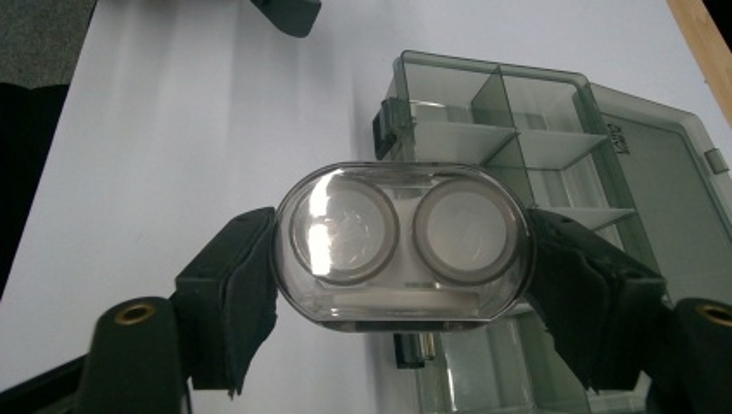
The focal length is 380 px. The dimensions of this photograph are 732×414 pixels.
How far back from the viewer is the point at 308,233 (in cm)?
7.9

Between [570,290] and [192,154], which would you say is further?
[192,154]

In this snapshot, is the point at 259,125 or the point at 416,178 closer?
the point at 416,178

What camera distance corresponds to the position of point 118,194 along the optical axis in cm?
18.9

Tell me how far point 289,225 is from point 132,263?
0.137 meters

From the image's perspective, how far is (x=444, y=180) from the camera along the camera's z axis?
0.083 m

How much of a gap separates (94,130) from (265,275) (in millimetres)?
179

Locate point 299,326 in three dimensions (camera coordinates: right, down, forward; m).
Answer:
(-0.032, 0.059, 0.185)

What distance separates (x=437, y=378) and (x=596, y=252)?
104 mm

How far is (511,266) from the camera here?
0.080m

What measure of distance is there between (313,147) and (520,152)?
0.119 m

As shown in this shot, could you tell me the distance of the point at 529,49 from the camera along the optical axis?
0.307 meters

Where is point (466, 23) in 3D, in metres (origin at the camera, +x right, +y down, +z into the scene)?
(0.083, -0.150, 0.302)

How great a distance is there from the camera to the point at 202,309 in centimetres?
6.3

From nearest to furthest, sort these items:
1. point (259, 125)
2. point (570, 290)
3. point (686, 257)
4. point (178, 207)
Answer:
point (570, 290) → point (178, 207) → point (259, 125) → point (686, 257)

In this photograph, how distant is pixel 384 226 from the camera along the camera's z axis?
0.079m

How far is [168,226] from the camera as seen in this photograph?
188 mm

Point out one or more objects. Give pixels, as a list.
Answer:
- box (536, 130)
- clear oval case (403, 244)
